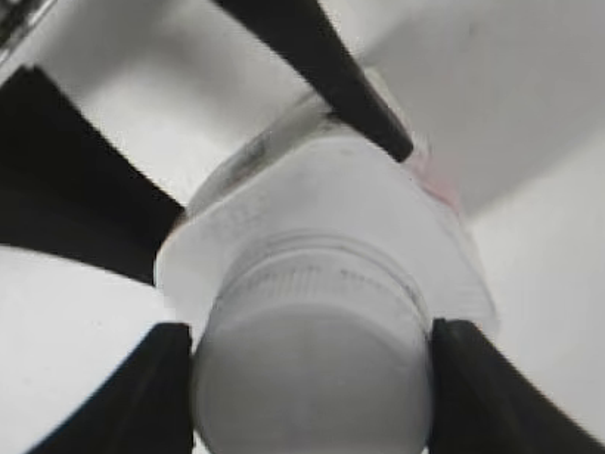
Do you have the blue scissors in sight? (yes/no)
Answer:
No.
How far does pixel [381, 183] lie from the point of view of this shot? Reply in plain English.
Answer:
The camera is 0.133m from pixel [381, 183].
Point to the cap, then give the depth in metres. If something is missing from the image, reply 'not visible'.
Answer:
[310, 404], 0.109m
